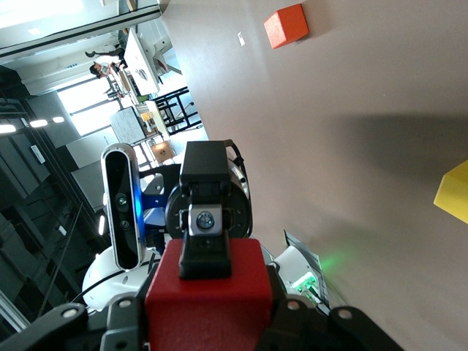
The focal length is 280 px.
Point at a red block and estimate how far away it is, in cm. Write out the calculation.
Location: (215, 314)
Edge pixels: (147, 294), (271, 294)
Size in the image = 271 - 147 = 124 px
Real size ≈ 4.9 cm
Depth = focal length × real size / size in the image = 280 × 4.9 / 124 = 11.1 cm
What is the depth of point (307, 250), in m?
0.887
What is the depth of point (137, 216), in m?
0.291
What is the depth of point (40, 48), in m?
1.004
